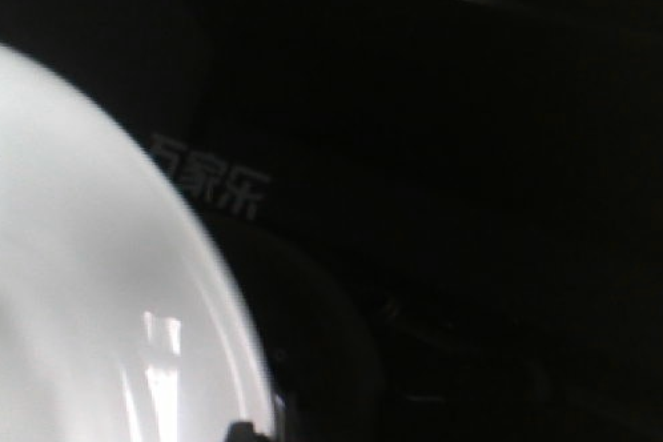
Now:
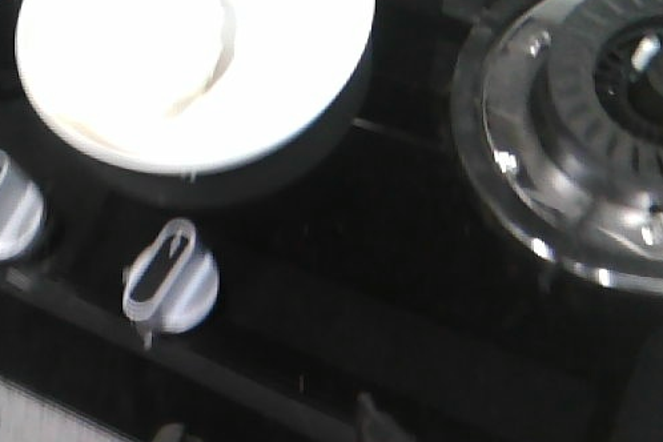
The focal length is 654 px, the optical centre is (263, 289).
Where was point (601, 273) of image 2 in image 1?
out of view
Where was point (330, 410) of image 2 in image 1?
out of view
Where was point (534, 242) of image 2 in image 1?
out of view
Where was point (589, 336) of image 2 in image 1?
out of view
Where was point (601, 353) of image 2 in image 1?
out of view
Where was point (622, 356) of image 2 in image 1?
out of view
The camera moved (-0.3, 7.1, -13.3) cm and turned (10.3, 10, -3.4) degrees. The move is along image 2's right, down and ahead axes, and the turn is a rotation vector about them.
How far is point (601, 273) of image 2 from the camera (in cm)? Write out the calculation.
In image 1: out of view, so can't triangulate
Depth ≈ 28.5 cm
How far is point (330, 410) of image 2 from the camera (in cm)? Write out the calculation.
In image 1: out of view, so can't triangulate
Depth ≈ 28.8 cm
